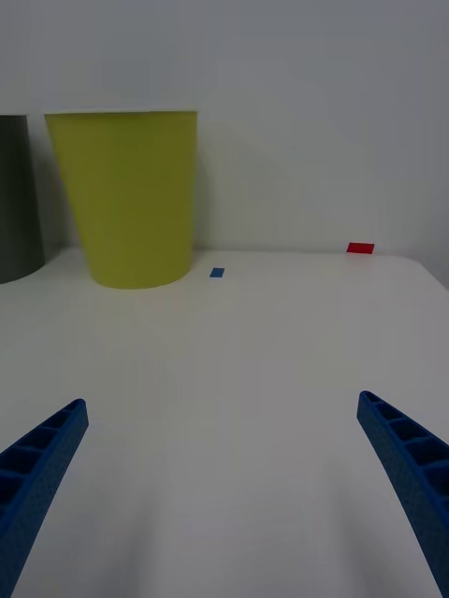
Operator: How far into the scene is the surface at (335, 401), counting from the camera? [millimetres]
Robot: 318 millimetres.
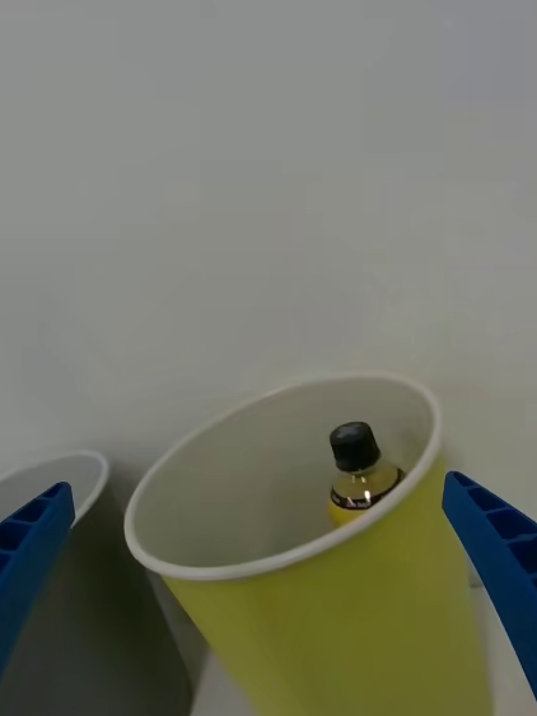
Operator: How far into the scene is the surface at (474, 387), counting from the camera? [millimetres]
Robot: 379 millimetres.
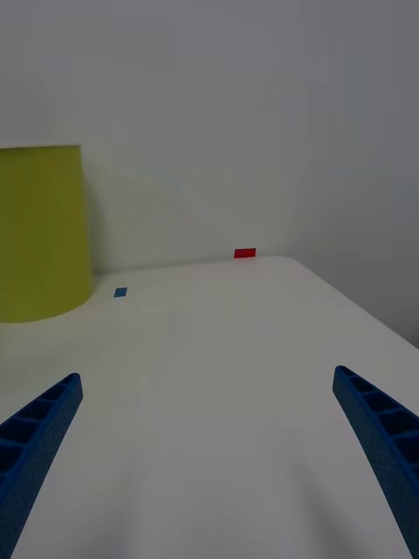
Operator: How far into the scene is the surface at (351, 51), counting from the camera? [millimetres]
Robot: 576 millimetres.
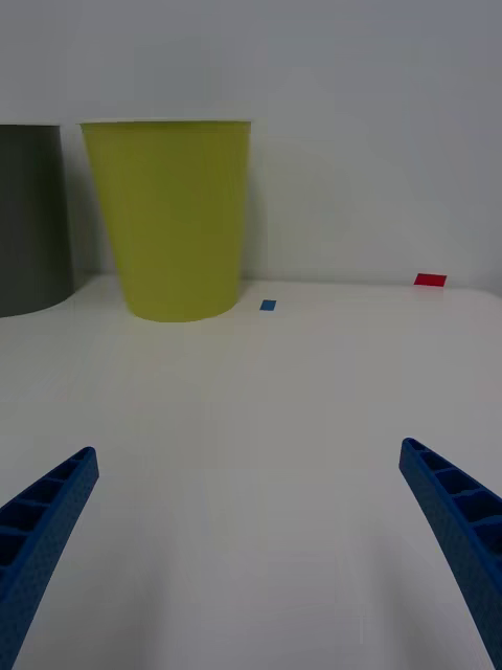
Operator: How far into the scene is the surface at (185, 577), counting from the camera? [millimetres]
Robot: 223 millimetres.
